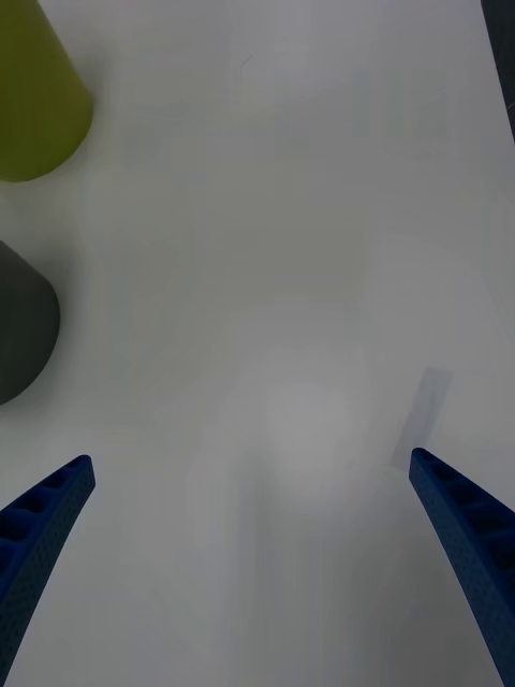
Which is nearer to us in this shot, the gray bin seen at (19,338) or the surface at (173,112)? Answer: The closer one is the gray bin seen at (19,338).
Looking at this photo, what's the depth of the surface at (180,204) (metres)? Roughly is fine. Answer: 0.42m or so.
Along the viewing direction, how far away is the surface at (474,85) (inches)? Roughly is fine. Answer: Roughly 15in.
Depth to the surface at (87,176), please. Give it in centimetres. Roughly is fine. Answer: I'd say 46cm.
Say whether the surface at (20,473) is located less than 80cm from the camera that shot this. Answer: yes
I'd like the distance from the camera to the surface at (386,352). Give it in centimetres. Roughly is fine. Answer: Its depth is about 34cm.
